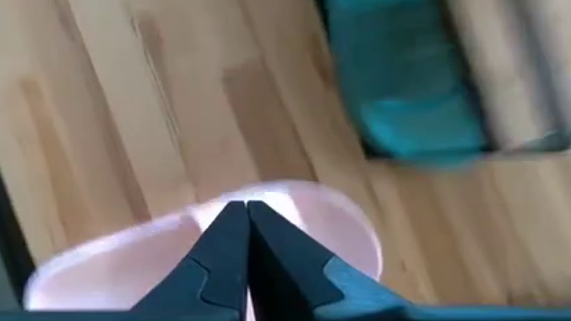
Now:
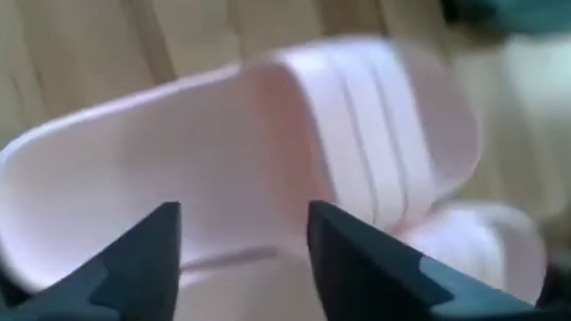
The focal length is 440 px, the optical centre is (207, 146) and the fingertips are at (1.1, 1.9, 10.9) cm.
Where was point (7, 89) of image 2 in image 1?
[46, 230]
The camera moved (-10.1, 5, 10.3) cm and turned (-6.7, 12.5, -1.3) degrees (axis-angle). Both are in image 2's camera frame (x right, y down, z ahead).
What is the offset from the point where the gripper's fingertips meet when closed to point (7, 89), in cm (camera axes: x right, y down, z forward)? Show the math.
Same point in image 1: (46, 230)
Lens distortion: small
Corrected for the turn = (46, 230) rotated by (6.7, -12.5, 1.3) degrees = (-72, 179)
Disparity in y = 179 - 89 = 90 px
Pixels from centre = 179 - 146 = 33 px
Depth = (focal length · move down - pixels from centre · move ahead) / disparity = (440 · 5 - 33 · 10.3) / 90 = (2200 - 339.9) / 90 = 1860.1 / 90 = 20.7 cm
Right of the camera = (x - centre x) · depth / focal length = (7 - 207) · 20.7 / 440 = -9.4 cm
Down from the camera = (y - centre y) · depth / focal length = (89 - 146) · 20.7 / 440 = -2.7 cm
From the fingertips = (right, down, depth) - fingertips = (-9.4, -2.7, 20.7) - (1.1, 1.9, 10.9) = (-10.5, -4.6, 9.8) cm
Between the fingers? no
